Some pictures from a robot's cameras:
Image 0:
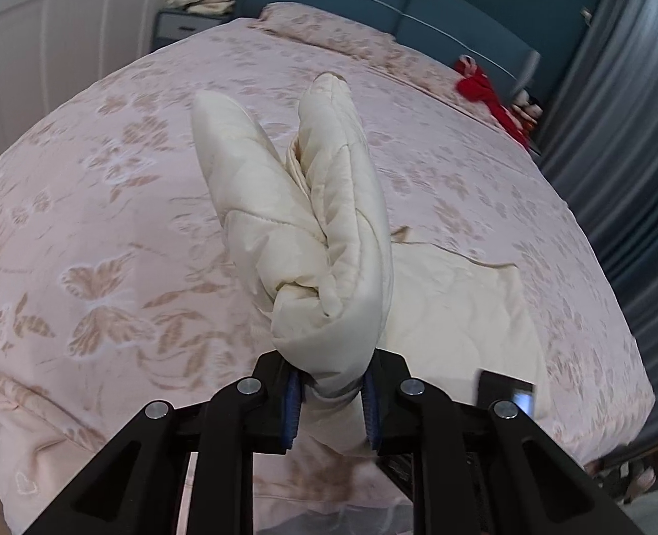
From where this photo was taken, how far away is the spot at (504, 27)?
Around 132.1 centimeters.
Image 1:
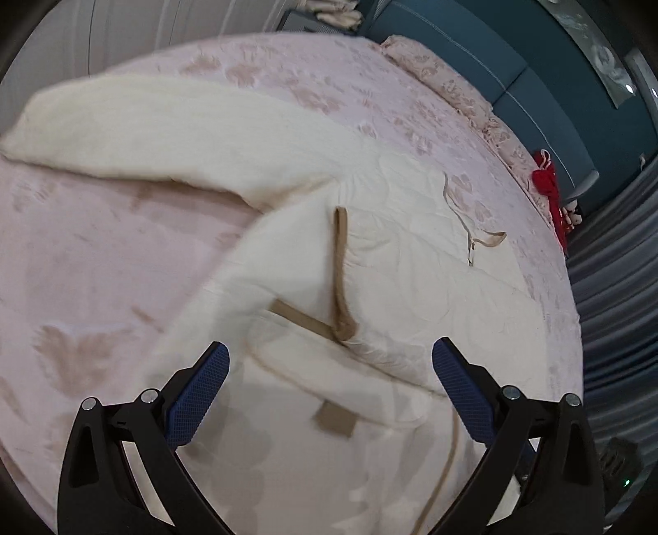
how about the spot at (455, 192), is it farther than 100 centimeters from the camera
No.
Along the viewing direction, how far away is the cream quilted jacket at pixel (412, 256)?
It's 24.9 centimeters away.
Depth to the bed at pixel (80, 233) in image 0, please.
It's roughly 28.3 centimeters from the lens.
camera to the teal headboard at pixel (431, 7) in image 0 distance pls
About 127.0 centimeters from the camera.
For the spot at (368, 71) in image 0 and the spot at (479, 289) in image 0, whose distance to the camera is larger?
Probably the spot at (368, 71) in image 0.
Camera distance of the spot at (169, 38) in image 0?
It's 127.6 centimeters away.
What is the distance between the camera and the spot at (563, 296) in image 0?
I'd estimate 60.0 centimeters.
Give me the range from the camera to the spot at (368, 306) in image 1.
Maybe 20.0 centimeters.
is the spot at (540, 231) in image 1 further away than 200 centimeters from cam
No.
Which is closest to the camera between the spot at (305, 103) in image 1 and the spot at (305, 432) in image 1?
The spot at (305, 432) in image 1 is closer.
